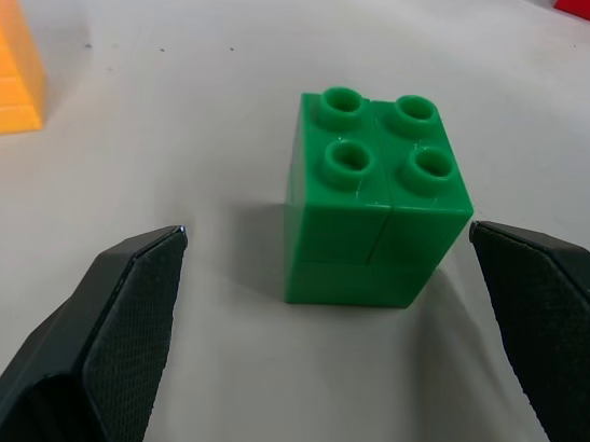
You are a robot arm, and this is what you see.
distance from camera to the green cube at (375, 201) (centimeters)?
7.7 cm
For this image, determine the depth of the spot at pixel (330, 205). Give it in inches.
3.0 in
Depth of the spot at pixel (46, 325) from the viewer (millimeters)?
61 mm
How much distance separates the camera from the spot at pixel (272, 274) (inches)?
4.3 in
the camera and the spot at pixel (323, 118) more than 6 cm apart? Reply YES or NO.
YES
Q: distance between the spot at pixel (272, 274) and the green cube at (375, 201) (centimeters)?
4.3 cm
